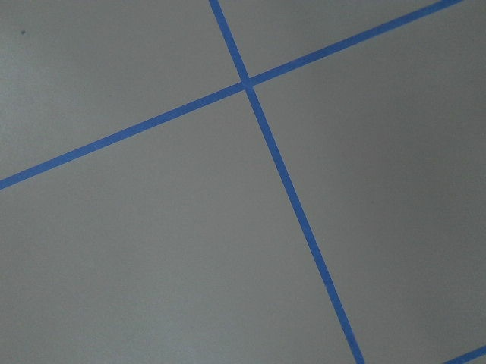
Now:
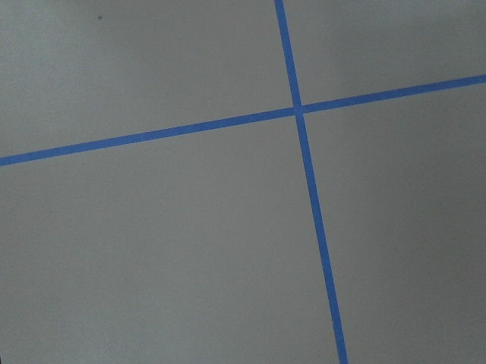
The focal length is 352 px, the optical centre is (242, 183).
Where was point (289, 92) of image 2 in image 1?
[234, 67]
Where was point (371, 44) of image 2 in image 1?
out of view
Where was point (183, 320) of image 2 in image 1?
[178, 317]
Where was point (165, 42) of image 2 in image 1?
[96, 42]
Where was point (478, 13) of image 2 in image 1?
out of view
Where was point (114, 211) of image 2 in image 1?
[85, 226]
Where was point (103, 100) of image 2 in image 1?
[47, 117]
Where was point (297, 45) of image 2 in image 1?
[231, 17]
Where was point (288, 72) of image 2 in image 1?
[229, 46]
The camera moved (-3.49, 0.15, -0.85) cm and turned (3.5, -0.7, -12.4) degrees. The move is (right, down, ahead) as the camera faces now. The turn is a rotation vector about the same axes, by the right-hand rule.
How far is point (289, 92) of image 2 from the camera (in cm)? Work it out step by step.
In image 1: (234, 67)
Lens distortion: small
Corrected for the turn = (234, 67) rotated by (-3.5, 0.7, 12.4) degrees = (261, 92)
Parallax in x = 261 - 289 = -28 px
Pixels from centre = 261 - 242 = 19 px
Depth = (focal length · move right - pixels from centre · move ahead) / parallax = (352 · (-3.49) - 19 · (-0.85)) / (-28) = (-1228.48 - (-16.15)) / (-28) = -1212.33 / (-28) = 43.3 cm
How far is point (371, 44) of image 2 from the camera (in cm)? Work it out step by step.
In image 1: out of view, so can't triangulate
Depth by eye ≈ 42.7 cm
